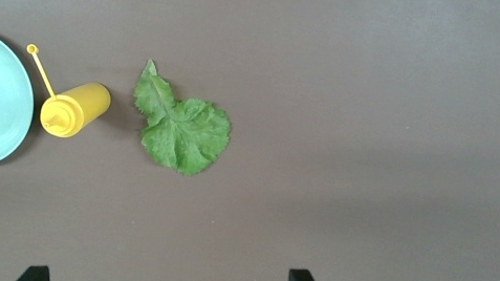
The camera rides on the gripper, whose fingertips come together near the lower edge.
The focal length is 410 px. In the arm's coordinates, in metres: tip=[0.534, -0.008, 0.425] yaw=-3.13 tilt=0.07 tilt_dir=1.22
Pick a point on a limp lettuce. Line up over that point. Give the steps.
Limp lettuce: pixel (182, 126)
Going straight down, the gripper lands at: (196, 121)
Error right in the picture ≈ -0.019 m
Error up in the picture ≈ -0.007 m
Picture right, in the arm's axes = (cos(yaw), sin(yaw)) = (cos(-3.13), sin(-3.13)) = (-1.000, -0.012)
Picture up, in the arm's axes = (-sin(yaw), cos(yaw)) = (0.012, -1.000)
Move = error right × picture right + error up × picture up = -0.019 × (-1.000, -0.012) + (-0.007) × (0.012, -1.000) = (0.019, 0.007) m
Goal = tip + move = (0.534, -0.008) + (0.019, 0.007) = (0.553, -0.001) m
Distance to move = √(0.019² + 0.007²) = 0.02025 m
Lined up to begin with (within 0.02 m)? 0.02025 ≥ 0.02, so no
